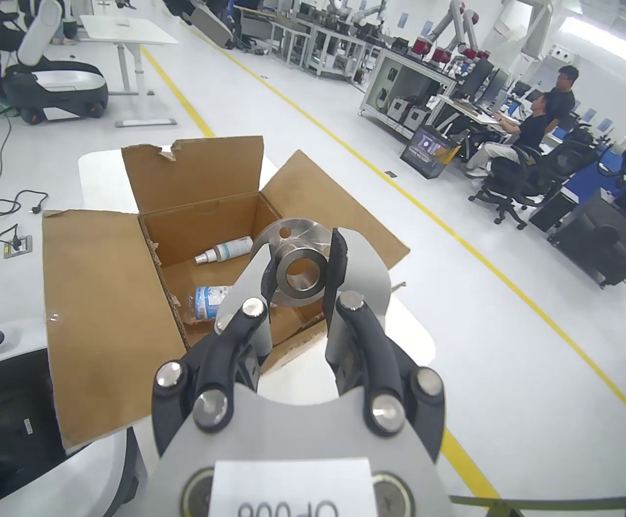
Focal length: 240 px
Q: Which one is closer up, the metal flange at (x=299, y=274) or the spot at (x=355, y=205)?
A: The metal flange at (x=299, y=274) is closer to the camera.
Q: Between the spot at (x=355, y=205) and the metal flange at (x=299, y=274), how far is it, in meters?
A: Best guess: 0.307 meters.
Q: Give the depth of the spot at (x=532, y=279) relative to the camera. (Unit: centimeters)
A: That's 192.8 centimeters.
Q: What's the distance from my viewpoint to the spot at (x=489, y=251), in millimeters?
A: The depth is 2024 millimeters.
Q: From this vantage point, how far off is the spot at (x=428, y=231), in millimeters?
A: That's 1969 millimeters.
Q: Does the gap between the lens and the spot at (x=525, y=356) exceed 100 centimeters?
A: Yes.
